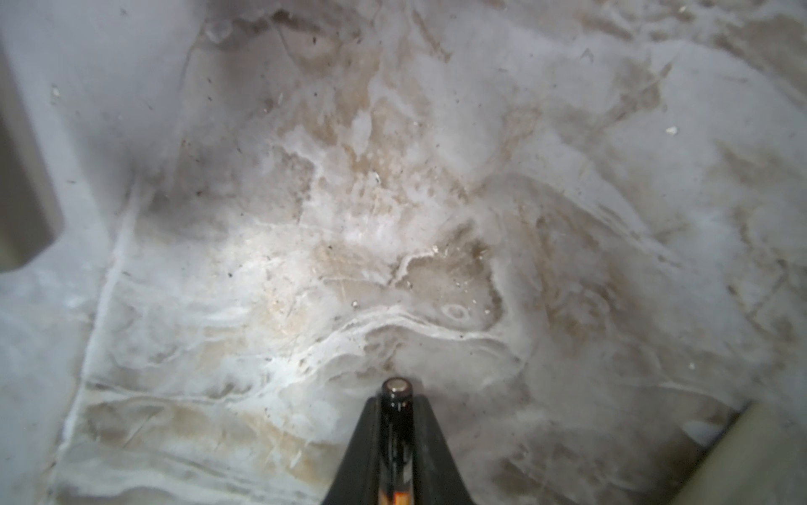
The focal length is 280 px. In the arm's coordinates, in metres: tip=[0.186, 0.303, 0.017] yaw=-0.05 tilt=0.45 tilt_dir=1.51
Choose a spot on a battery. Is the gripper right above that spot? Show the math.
Battery: at (395, 437)
Going straight down, the gripper lands at: (393, 411)
Error right in the image ≈ 0.001 m
Error up in the image ≈ -0.004 m
Image right, in the arm's axes = (cos(yaw), sin(yaw)) = (cos(-0.05), sin(-0.05)) = (0.999, -0.050)
Image up, in the arm's axes = (-sin(yaw), cos(yaw)) = (0.050, 0.999)
Move = error right · image right + error up · image up = 0.001 · (0.999, -0.050) + (-0.004) · (0.050, 0.999) = (0.001, -0.004) m
New position = tip + move = (0.186, 0.303) + (0.001, -0.004) = (0.187, 0.299) m
Length of the move = √(0.001² + (-0.004)²) = 0.004 m
Lined up (within 0.02 m)? 0.004 < 0.02, so yes
